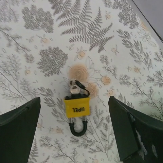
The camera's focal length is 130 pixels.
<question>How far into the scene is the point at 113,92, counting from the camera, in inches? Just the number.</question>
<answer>10.9</answer>
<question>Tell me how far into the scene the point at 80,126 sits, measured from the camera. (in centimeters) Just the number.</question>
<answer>26.4</answer>
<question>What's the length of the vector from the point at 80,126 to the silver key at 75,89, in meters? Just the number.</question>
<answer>0.077</answer>
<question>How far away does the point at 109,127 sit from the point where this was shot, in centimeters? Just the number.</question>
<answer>27.0</answer>
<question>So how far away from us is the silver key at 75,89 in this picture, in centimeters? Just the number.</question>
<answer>25.1</answer>
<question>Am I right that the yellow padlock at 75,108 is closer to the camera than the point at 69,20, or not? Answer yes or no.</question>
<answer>yes</answer>
